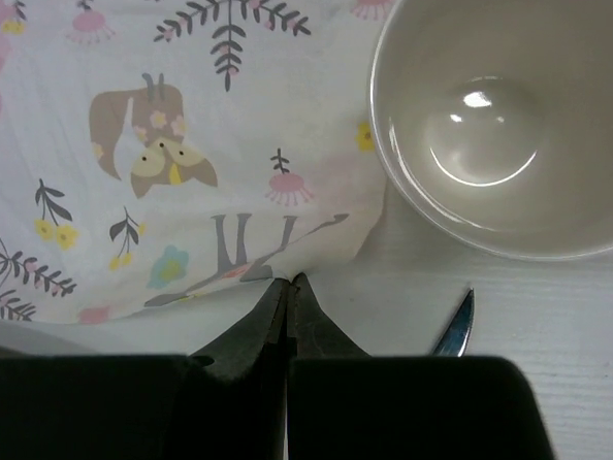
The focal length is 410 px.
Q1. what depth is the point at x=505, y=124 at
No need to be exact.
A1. 18cm

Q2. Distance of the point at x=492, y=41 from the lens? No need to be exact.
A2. 16cm

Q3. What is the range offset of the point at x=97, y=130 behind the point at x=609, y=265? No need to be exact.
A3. 4cm

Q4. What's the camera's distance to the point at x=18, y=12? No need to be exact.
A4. 22cm

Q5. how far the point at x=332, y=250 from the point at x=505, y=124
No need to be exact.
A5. 10cm

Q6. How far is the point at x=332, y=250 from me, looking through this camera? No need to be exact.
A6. 20cm

